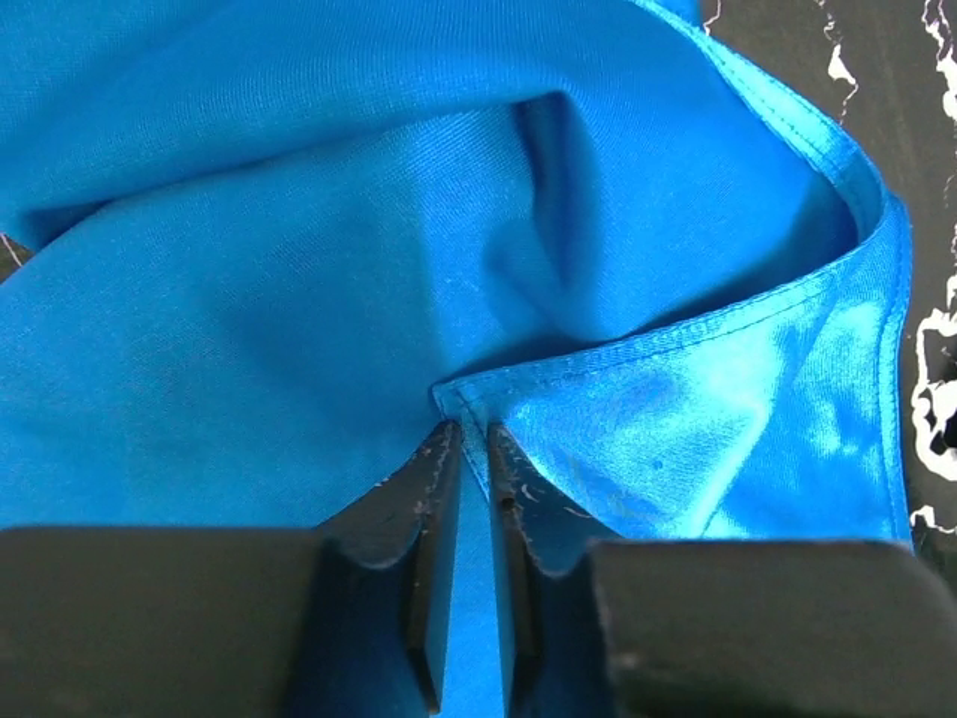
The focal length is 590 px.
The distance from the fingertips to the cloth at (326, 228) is 6.3 cm.
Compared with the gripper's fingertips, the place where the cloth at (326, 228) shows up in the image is higher.
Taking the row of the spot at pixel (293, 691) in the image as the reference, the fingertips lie above it.
